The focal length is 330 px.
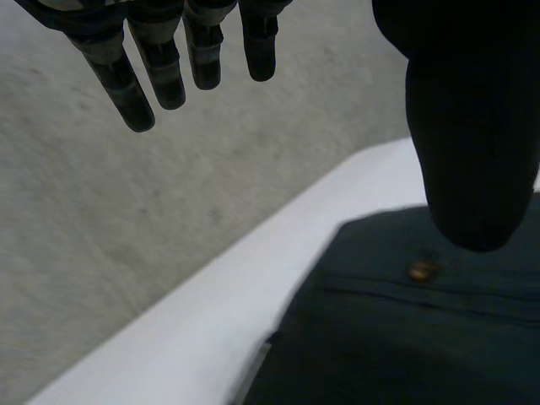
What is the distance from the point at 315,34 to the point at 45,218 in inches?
28.77

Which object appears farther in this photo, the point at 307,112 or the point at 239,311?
the point at 307,112

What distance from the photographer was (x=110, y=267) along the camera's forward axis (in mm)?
557

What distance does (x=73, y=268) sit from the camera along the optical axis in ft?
1.731

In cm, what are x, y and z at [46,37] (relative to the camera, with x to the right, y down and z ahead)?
(-36.0, -27.0, 52.8)

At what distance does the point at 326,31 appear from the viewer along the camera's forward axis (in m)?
0.863

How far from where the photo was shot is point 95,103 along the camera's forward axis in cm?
56.0

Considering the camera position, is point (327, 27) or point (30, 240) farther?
point (327, 27)

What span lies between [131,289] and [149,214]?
0.440 ft

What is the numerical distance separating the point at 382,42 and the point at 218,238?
775 mm

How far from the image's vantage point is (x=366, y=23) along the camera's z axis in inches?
37.48

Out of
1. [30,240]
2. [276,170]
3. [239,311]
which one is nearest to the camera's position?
[239,311]

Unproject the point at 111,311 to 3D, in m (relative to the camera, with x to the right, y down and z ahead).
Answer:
(-0.267, 0.179, 0.552)

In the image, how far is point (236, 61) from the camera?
71.2 cm

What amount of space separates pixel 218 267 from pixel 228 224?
0.360ft

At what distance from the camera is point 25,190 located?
0.500 m

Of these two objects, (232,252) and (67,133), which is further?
(232,252)

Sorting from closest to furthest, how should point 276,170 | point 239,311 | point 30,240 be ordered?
point 239,311
point 30,240
point 276,170

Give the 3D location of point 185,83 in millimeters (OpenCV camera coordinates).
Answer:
(-167, -239, 644)

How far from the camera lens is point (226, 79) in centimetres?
69.6

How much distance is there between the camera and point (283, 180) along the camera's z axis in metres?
0.758

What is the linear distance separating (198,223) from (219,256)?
0.079m

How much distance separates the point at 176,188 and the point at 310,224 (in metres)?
0.261
